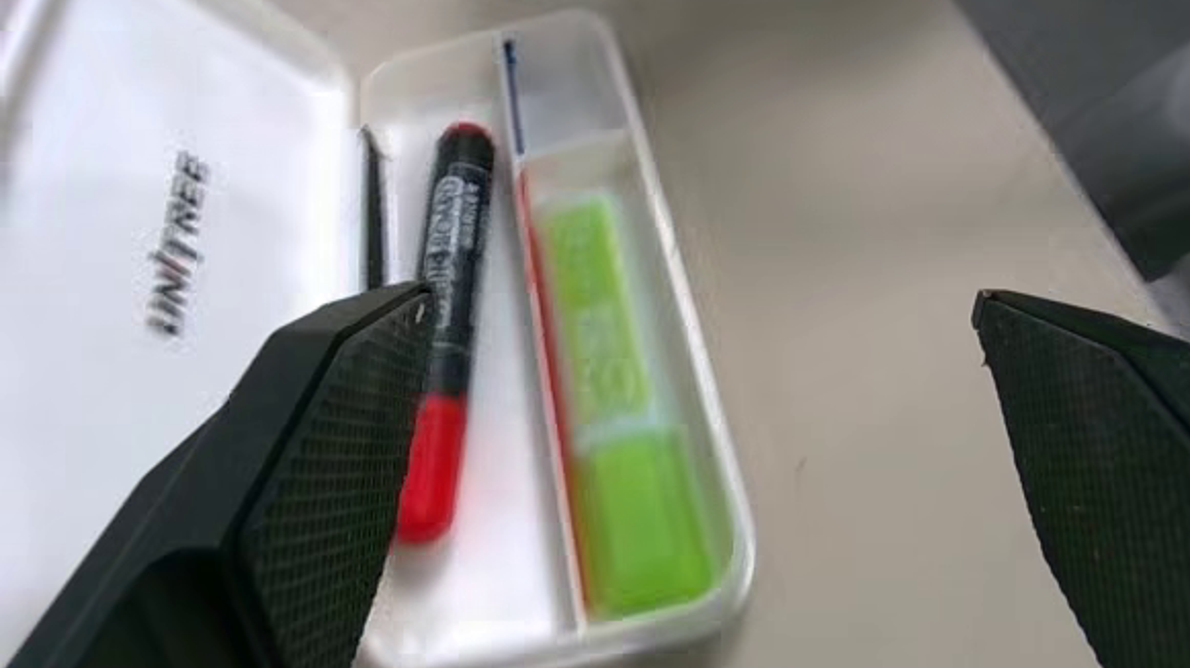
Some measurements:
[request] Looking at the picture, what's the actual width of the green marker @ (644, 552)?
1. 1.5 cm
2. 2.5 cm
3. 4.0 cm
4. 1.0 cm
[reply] 2. 2.5 cm
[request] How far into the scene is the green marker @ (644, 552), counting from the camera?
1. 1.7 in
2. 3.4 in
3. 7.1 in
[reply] 3. 7.1 in
